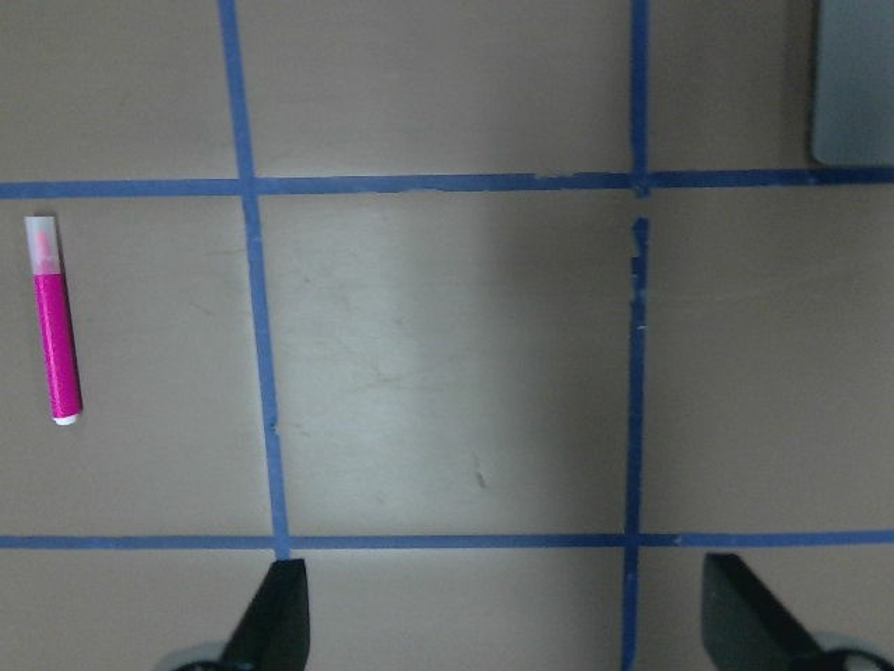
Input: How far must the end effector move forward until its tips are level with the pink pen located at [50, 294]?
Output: 25 cm
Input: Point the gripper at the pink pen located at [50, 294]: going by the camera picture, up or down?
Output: Up
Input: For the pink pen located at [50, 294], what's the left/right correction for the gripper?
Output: Left 27 cm
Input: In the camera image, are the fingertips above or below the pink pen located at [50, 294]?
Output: Below
